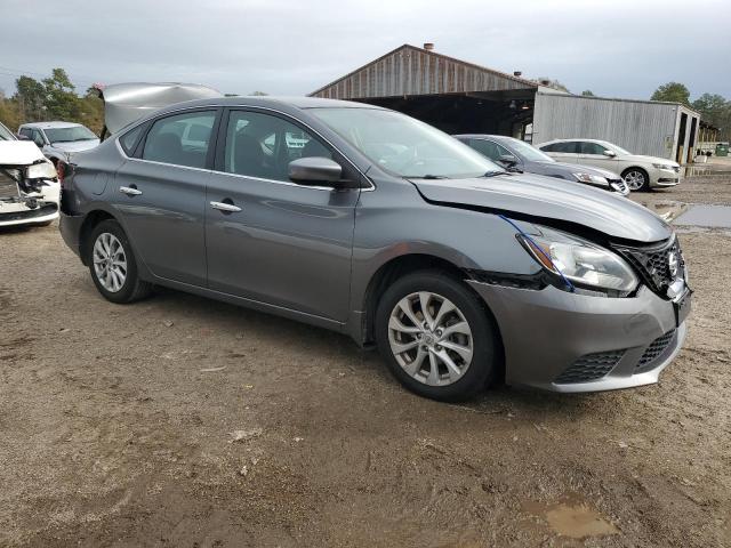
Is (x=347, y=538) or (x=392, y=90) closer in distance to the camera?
(x=347, y=538)

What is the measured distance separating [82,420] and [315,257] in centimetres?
153

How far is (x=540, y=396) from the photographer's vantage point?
3.53m

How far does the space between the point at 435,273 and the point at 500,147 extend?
8.78 metres

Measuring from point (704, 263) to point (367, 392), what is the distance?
17.5ft

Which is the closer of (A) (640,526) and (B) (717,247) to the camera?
(A) (640,526)

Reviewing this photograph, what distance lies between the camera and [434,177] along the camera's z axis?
372 cm

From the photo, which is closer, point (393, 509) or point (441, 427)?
point (393, 509)

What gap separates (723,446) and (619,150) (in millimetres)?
16920

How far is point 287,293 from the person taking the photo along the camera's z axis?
3.91 metres

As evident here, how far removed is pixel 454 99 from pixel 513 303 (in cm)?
3020

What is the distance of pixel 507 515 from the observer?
249 centimetres

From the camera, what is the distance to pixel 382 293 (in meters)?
3.60

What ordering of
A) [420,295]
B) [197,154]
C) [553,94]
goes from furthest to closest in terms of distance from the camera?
[553,94] → [197,154] → [420,295]

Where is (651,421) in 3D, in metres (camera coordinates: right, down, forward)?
(1.50, 0.78, 3.26)

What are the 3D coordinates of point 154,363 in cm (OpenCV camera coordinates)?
(-135, 57, 397)

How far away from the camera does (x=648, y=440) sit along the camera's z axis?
3072 mm

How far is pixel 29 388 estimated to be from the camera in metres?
3.59

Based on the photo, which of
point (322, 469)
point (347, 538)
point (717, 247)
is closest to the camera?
point (347, 538)

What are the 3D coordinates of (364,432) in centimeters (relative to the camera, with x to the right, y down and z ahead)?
(0, 80, 312)

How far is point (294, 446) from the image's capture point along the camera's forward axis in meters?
2.98

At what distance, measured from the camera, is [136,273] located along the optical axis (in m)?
4.96

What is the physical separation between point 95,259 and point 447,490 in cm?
382
